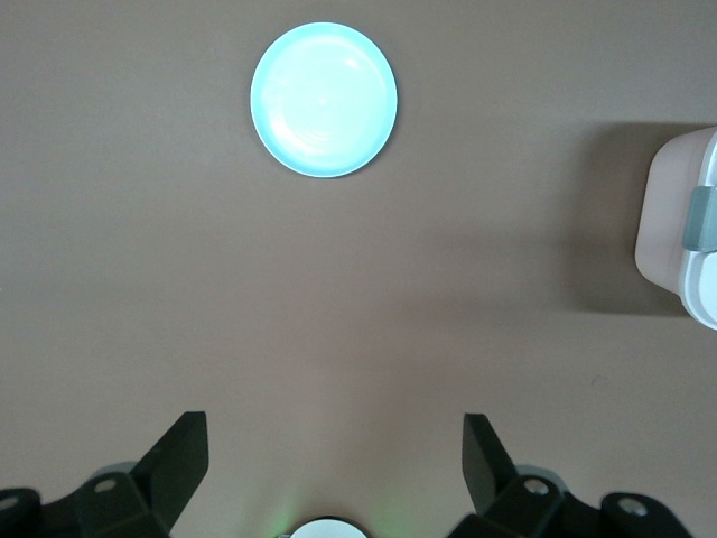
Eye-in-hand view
Tell me how far into the scene the spot at pixel [625, 518] sits, measured from the camera. Roughly is fine.
Roughly 4 in.
Estimate the distance between the camera and the spot at pixel [638, 91]. Roughly is fine.
Roughly 22 in.
Q: distance between the spot at pixel [625, 518] and the spot at pixel [295, 168]? Roughly is fine.
Roughly 21 in.
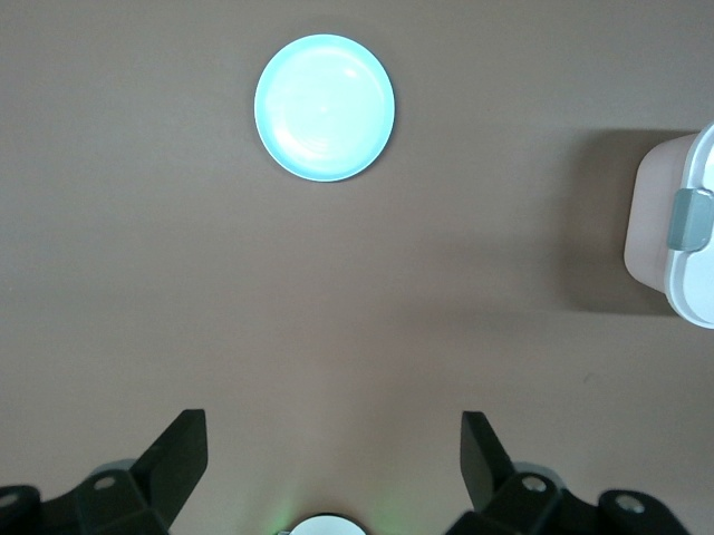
Tell me how far into the scene the spot at pixel [591, 458] sits, measured from the camera. Roughly is fine.
Roughly 27 in.
Estimate the distance between the camera and the spot at pixel [592, 33]. Roughly is fine.
Roughly 22 in.
Q: distance between the spot at pixel [696, 379] and the spot at pixel [591, 458]? Roughly is fine.
Roughly 8 in.
